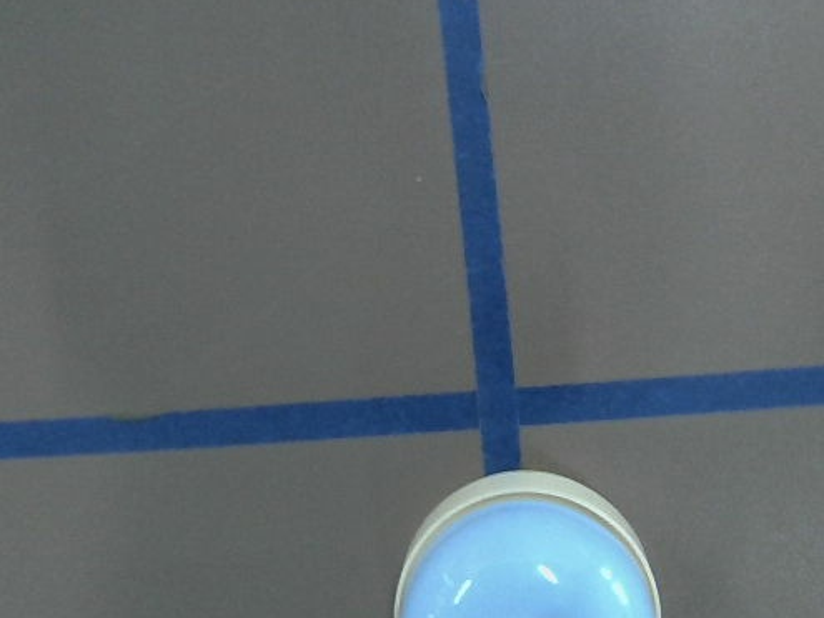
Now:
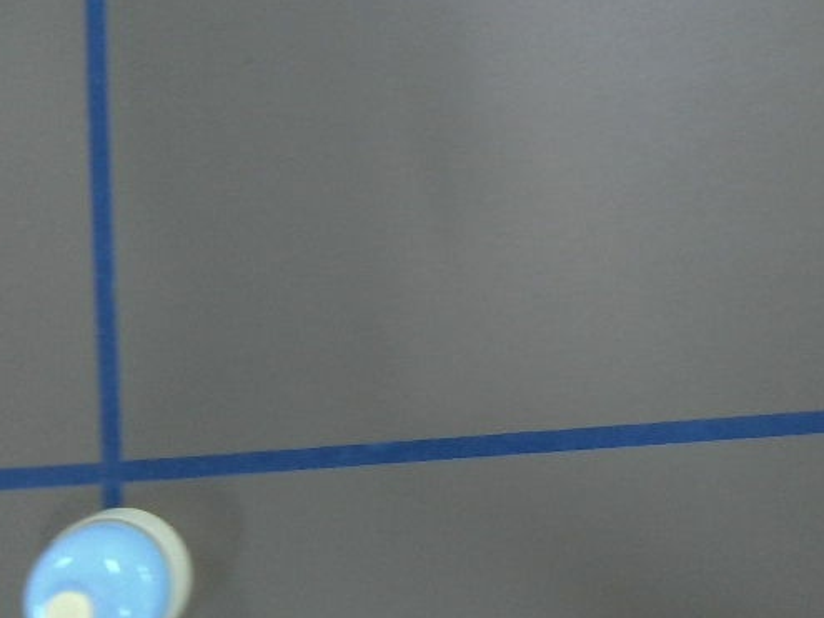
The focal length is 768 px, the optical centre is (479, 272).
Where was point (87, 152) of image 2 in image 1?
out of view
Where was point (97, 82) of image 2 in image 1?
out of view
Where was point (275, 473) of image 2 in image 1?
[793, 407]
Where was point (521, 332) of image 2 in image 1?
out of view
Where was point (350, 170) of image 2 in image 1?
out of view
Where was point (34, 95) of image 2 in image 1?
out of view
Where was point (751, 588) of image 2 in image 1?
out of view
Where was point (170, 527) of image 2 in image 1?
[607, 501]
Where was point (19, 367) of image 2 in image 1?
[324, 227]
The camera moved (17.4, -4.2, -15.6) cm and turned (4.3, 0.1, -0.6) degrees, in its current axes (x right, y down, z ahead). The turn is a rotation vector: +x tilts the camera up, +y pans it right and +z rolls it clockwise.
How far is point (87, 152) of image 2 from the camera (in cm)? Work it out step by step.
In image 1: out of view, so can't triangulate
Depth ≈ 36.5 cm
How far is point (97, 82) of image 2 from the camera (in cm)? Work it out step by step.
In image 1: out of view, so can't triangulate
Depth ≈ 36.7 cm
